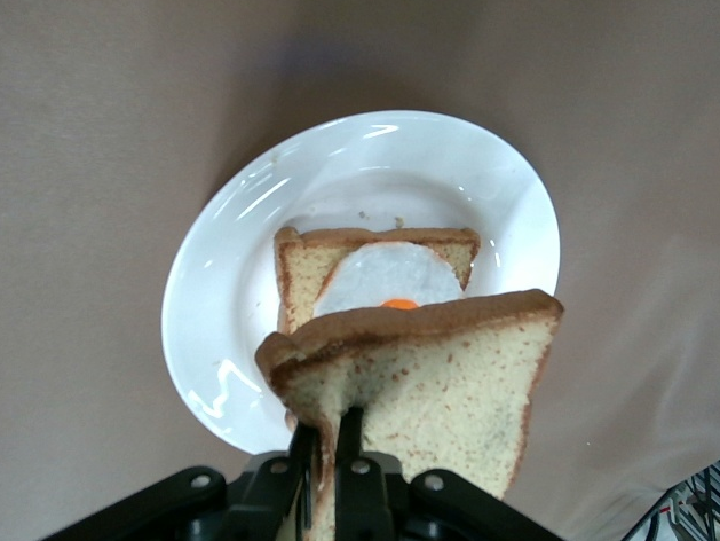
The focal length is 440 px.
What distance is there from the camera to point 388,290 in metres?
0.209

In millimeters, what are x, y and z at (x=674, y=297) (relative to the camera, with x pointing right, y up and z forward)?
(259, -22, 359)

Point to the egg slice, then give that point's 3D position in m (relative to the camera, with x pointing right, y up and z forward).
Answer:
(388, 276), at (0.014, -0.003, 0.212)

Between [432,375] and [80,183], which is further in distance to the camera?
[80,183]

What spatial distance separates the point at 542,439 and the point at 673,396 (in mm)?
151

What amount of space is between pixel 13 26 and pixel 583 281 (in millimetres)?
343

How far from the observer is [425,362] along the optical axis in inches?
5.91

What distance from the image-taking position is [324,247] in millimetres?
223

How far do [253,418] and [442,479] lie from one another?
0.182m

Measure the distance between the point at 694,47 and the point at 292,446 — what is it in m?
0.305

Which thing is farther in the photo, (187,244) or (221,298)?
(221,298)

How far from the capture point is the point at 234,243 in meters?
0.205

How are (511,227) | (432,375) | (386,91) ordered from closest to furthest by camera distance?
(432,375) → (386,91) → (511,227)

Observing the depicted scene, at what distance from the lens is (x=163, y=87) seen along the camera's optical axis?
0.188 m

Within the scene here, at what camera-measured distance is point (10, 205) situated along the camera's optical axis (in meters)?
0.192

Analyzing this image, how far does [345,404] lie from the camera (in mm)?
147

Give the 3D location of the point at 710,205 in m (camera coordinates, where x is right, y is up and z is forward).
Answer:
(0.256, 0.047, 0.320)

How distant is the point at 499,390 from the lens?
16.6 centimetres
